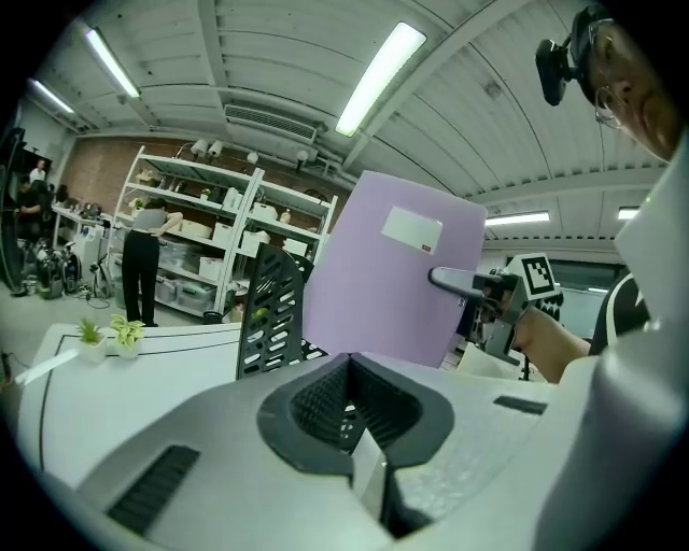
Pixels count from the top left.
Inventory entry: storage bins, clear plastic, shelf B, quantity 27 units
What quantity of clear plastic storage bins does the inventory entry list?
27 units
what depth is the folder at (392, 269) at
around 24.7 cm
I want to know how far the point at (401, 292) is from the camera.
around 23.7 cm
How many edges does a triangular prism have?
A triangular prism has nine edges.
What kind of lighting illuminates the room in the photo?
The room is lit by long, bright tube-style lights on the ceiling.
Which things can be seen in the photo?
There is a purple folder-like object, a black slotted holder, small potted plants, white shelves, a white table and several people.
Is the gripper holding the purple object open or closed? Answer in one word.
Closed
